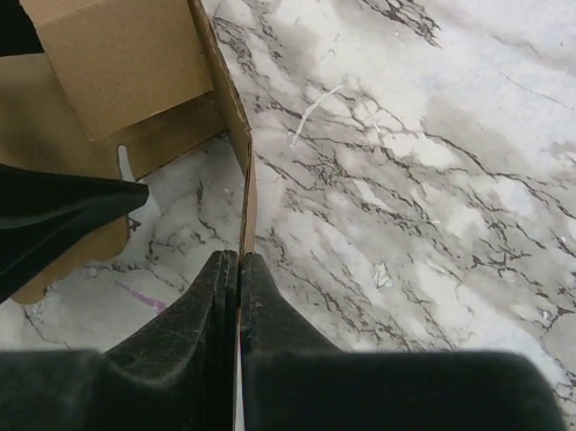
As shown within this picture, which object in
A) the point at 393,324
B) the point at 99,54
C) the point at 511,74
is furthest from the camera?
the point at 511,74

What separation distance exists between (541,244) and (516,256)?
0.013 metres

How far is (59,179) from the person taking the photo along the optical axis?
0.158m

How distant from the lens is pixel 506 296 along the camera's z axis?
0.228 metres

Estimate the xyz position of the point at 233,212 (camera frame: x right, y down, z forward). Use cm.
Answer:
(-2.5, -0.2, 23.2)

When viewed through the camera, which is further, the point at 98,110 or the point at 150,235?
the point at 150,235

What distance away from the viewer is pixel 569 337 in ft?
0.742

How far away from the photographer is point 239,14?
9.79 inches

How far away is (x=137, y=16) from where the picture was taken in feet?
0.486

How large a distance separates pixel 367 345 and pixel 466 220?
0.072 metres

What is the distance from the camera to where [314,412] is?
1.23 inches

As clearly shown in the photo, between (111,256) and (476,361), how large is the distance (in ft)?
0.703

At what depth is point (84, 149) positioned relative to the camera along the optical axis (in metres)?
0.234

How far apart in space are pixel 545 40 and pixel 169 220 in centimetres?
20.1

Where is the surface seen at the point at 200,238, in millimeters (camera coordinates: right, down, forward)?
(-40, 11, 230)

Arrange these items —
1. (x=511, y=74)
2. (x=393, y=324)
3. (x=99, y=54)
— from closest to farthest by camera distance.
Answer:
(x=99, y=54)
(x=393, y=324)
(x=511, y=74)

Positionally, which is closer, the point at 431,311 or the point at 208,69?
the point at 208,69

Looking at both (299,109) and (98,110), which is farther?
(299,109)

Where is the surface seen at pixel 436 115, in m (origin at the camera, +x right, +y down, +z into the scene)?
(0.070, -0.047, 0.242)

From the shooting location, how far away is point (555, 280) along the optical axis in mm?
230

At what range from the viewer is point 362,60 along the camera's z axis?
246 millimetres

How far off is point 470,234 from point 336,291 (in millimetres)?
66

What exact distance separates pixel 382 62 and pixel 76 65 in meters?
0.150
